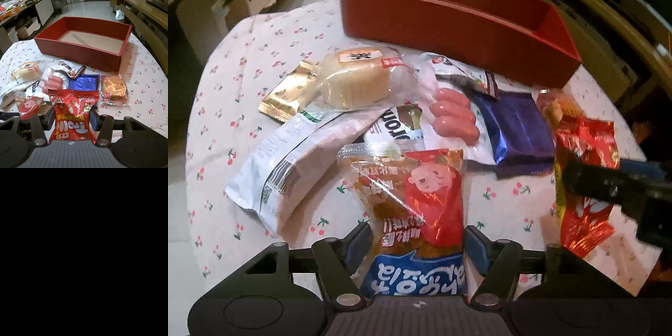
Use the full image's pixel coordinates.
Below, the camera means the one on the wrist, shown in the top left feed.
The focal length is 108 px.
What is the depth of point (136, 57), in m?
0.295
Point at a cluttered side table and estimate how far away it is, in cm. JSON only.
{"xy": [1, 23], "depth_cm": 52.7}
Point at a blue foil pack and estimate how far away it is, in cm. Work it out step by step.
Position in the image: (83, 83)
Edge pixels: (68, 81), (98, 83)
Span in the image = √((98 - 68)² + (83 - 81)²) = 30 px
Physical span ≈ 7.4 cm
Depth = focal length · physical span / span in the image = 108 · 7.4 / 30 = 26.6 cm
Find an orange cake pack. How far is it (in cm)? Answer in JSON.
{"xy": [113, 89], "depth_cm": 22.1}
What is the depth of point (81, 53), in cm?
27.7
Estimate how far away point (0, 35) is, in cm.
49.2
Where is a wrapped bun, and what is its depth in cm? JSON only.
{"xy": [26, 72], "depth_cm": 26.5}
